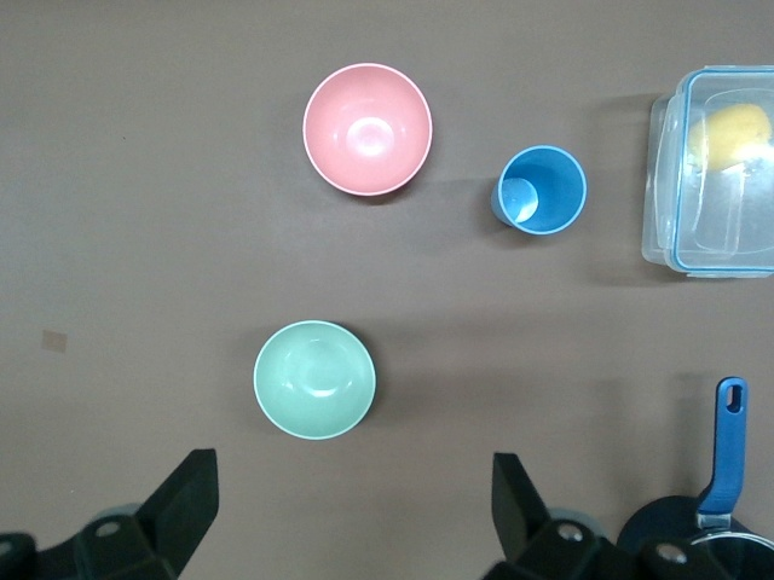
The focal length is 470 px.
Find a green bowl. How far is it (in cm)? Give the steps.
Position in the image: (316, 375)
Endpoints: (254, 380), (375, 380)
Span in the image = 375 - 254 = 121 px
Actual span ~ 13.7 cm
Distance = focal length * actual span / span in the image = 470 * 13.7 / 121 = 53.2 cm
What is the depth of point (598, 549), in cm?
9.9
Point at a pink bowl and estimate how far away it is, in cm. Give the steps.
Position in the image: (367, 117)
Endpoints: (367, 63), (367, 195)
Span in the image = 195 - 63 = 132 px
Actual span ~ 13.6 cm
Distance = focal length * actual span / span in the image = 470 * 13.6 / 132 = 48.4 cm
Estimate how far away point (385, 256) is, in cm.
55.6
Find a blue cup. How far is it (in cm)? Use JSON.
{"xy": [538, 193], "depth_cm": 53.1}
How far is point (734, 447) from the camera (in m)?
0.474
